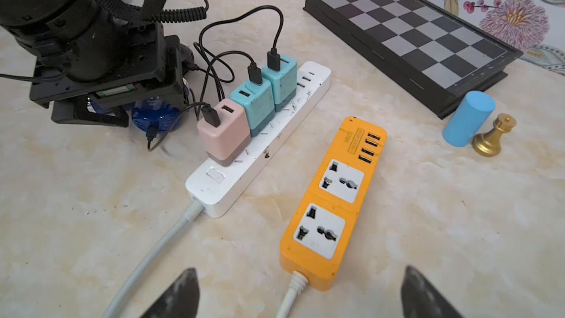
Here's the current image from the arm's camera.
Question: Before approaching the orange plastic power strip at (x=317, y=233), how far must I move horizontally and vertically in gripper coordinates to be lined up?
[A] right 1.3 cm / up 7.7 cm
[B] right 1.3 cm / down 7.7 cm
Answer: [B] right 1.3 cm / down 7.7 cm

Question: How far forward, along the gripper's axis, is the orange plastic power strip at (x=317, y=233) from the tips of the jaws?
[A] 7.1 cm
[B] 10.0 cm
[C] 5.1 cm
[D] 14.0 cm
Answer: [B] 10.0 cm

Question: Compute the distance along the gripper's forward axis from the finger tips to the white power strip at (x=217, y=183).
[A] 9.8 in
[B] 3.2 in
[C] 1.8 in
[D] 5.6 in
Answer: [D] 5.6 in

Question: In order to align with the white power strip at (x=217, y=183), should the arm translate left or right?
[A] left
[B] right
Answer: [A] left

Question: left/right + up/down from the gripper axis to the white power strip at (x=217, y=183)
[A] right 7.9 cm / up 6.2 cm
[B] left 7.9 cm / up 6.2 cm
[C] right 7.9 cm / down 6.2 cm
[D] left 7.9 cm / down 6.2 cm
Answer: [D] left 7.9 cm / down 6.2 cm

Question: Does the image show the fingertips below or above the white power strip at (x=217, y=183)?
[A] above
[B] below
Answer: [B] below

